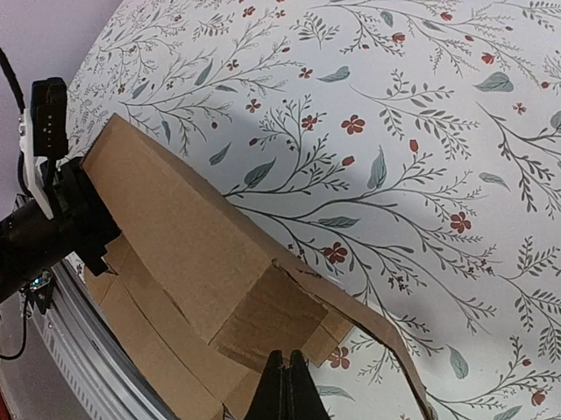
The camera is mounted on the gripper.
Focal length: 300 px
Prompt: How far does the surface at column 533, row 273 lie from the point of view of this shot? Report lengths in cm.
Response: 14.5 centimeters

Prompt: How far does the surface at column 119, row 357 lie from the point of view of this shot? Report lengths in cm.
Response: 27.1 centimeters

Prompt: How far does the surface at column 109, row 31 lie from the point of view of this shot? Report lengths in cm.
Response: 43.9 centimeters

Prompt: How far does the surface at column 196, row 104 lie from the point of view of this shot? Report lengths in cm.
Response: 28.5 centimeters

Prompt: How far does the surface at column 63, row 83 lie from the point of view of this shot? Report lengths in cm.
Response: 14.6 centimeters

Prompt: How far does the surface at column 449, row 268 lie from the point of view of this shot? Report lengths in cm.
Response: 17.1 centimeters

